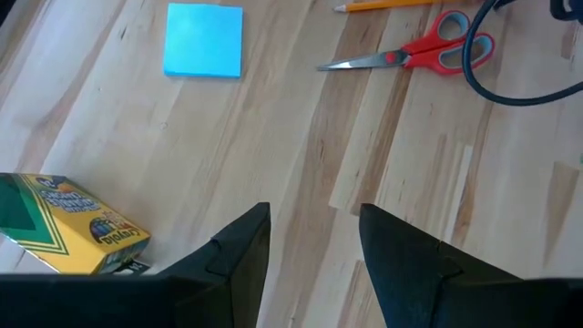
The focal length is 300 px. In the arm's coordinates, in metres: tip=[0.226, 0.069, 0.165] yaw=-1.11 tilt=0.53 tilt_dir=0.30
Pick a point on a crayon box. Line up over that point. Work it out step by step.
Crayon box: at (63, 227)
Going straight down, the gripper lands at: (287, 218)
Gap right in the image ~ -0.161 m
Gap up in the image ~ -0.006 m
Image right, in the arm's axes = (cos(yaw), sin(yaw)) = (cos(-1.11), sin(-1.11)) = (0.445, -0.896)
Image up, in the arm's axes = (-sin(yaw), cos(yaw)) = (0.896, 0.445)
Move = gap right * image right + gap up * image up = -0.161 * (0.445, -0.896) + (-0.006) * (0.896, 0.445) = (-0.077, 0.142) m
Goal = tip + move = (0.226, 0.069) + (-0.077, 0.142) = (0.149, 0.211) m
Length of the move = sqrt((-0.077)**2 + 0.142**2) = 0.162 m
Already lined up (within 0.02 m)? 0.162 >= 0.02, so no
